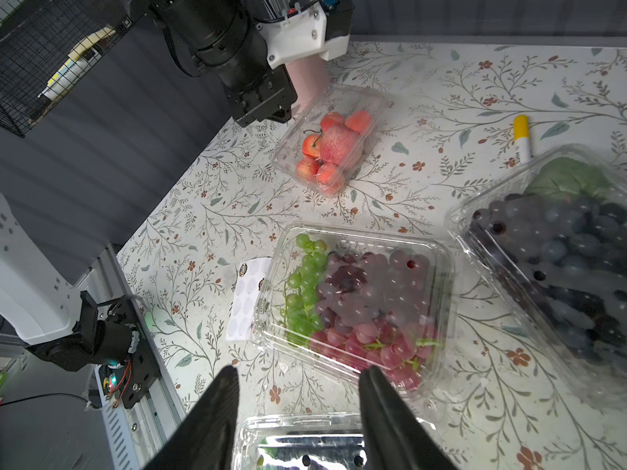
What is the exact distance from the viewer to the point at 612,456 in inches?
8.51

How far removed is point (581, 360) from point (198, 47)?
0.364 meters

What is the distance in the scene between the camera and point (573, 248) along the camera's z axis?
22.6 centimetres

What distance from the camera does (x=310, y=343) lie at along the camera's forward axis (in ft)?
1.003

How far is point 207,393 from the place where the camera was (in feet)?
0.243

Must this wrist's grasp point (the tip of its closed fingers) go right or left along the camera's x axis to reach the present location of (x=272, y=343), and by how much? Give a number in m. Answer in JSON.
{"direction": "left", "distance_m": 0.053}

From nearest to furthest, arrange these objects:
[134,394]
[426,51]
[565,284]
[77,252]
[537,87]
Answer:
[565,284], [537,87], [134,394], [426,51], [77,252]

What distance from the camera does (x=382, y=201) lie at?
39.3 centimetres

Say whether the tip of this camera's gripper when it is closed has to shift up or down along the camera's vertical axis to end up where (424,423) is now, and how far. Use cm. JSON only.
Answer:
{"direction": "down", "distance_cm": 12.4}

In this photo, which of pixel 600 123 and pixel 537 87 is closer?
pixel 600 123

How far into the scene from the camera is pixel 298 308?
32.6cm

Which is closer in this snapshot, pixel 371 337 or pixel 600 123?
pixel 371 337

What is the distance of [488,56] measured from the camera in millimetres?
426

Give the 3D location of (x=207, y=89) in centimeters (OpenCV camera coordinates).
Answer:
(-28.1, -35.7, 67.8)

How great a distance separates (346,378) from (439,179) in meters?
0.270

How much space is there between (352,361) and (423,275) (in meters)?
0.109

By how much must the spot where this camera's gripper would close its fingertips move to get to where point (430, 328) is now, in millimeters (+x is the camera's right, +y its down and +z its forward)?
(116, 34, 165)

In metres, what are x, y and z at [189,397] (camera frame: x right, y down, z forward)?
(-0.181, 0.221, 0.380)

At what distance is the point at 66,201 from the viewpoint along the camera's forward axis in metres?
0.568

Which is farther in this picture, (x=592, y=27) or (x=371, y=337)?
(x=592, y=27)

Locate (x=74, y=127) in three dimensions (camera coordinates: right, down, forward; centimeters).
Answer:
(-50.4, -21.0, 52.9)

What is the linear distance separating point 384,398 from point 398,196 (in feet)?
1.106

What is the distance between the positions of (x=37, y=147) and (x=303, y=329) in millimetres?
634

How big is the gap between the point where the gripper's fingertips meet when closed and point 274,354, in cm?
28.5

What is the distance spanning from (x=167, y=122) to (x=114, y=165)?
0.158 meters

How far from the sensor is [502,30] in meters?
0.451

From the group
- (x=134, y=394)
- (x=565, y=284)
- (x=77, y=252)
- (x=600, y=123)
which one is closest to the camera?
(x=565, y=284)
